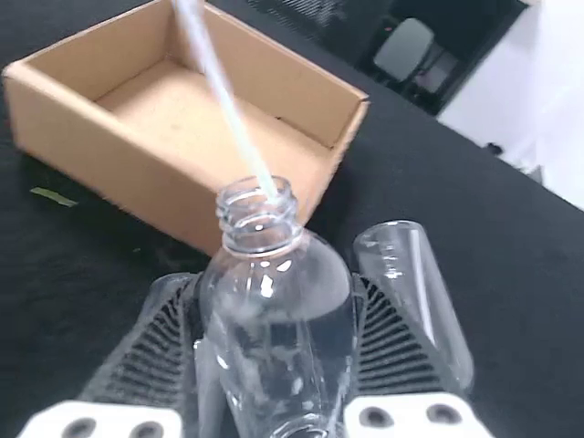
(1) What's the distance from my viewpoint to the spot at pixel (474, 394) (millimeters)? No need to be exact. Use a full sentence.
Solution: The estimated depth of the spot at pixel (474, 394) from the camera is 228 millimeters.
(2) Please determine whether the spot at pixel (84, 146) is closer to the camera than the spot at pixel (378, 177).
Solution: yes
(3) How far is the spot at pixel (540, 99) from where the picture was taken (millimeters)? No need to be exact. Use a full sentence.
Solution: Seen from the camera, the spot at pixel (540, 99) lies at a depth of 1088 millimeters.
(4) Could you figure out which of the spot at pixel (506, 22) and the spot at pixel (450, 331) is farther away? Use a full sentence.
Solution: Measured from the camera, the farther of the spot at pixel (506, 22) and the spot at pixel (450, 331) is the spot at pixel (506, 22).
(5) Checking: how far is the spot at pixel (156, 282) from my camera right now (millimeters)? No need to be exact. Use a full sentence.
Solution: From the lens, the spot at pixel (156, 282) is about 199 millimeters away.
(6) How far apart are the spot at pixel (506, 22) and the spot at pixel (84, 146) in real space, point to point (millimeters)? No need to be exact. Use a full sentence.
Solution: In the real scene, the spot at pixel (506, 22) and the spot at pixel (84, 146) are separated by 1328 millimeters, point to point.
